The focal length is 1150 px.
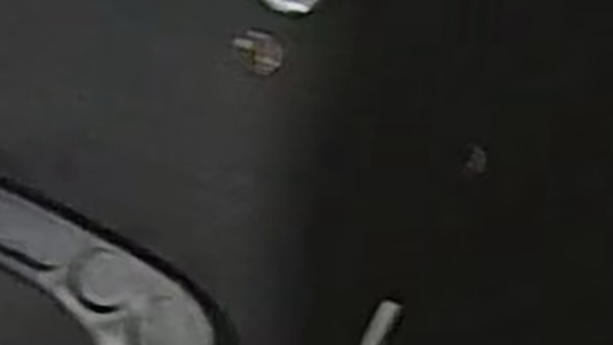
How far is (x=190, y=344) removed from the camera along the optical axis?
406mm

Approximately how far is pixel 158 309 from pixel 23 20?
0.375ft

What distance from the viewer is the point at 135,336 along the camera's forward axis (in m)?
0.404

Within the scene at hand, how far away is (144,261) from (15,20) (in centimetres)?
9.8

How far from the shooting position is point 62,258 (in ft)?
1.332

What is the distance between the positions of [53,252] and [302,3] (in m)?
0.124

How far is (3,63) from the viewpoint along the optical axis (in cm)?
41.3

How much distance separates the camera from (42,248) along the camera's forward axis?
40.8 cm

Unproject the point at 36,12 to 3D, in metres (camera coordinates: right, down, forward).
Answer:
(-0.096, -0.057, 0.413)

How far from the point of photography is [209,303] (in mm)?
411

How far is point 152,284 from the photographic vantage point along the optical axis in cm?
40.7

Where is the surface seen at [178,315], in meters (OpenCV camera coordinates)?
(-0.046, 0.051, 0.407)

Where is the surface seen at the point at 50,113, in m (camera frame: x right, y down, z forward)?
(-0.093, -0.021, 0.416)

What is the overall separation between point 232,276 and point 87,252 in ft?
0.176

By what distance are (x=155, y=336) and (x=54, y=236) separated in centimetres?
5.1

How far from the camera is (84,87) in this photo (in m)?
0.418

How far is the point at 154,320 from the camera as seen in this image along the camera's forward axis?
40.6 centimetres
